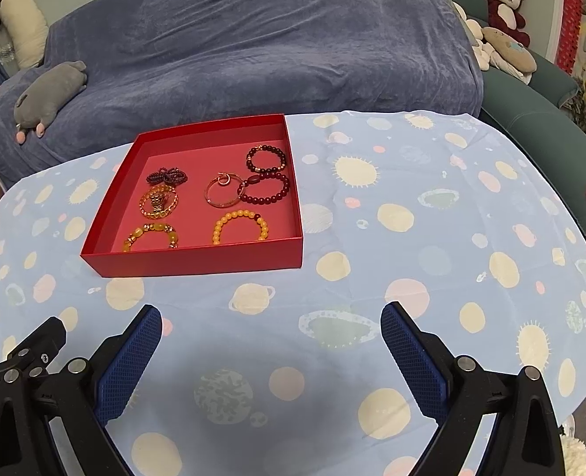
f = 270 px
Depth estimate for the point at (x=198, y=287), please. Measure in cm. 26.5 cm
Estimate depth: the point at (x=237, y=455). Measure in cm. 16.7 cm
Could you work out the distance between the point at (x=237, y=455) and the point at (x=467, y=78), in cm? 135.1 cm
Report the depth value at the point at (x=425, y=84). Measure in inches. 32.6 in
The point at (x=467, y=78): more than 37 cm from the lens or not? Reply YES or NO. YES
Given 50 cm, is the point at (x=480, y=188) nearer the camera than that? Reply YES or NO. YES
